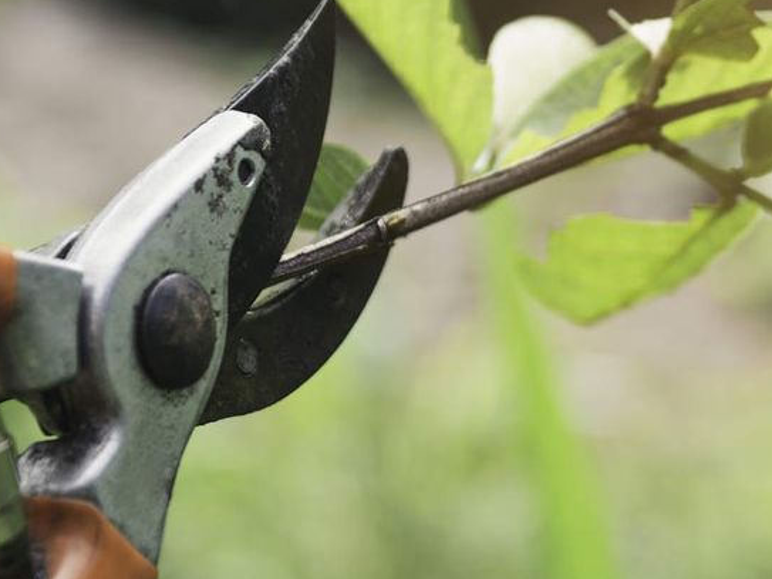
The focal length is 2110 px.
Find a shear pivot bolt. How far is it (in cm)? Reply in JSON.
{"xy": [175, 332], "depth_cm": 31.6}
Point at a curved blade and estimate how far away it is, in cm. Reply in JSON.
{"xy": [289, 151], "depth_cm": 34.2}
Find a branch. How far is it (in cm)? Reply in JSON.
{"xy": [440, 209], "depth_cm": 33.1}
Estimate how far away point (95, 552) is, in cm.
30.7
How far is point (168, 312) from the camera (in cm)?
31.5
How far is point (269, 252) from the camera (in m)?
0.34
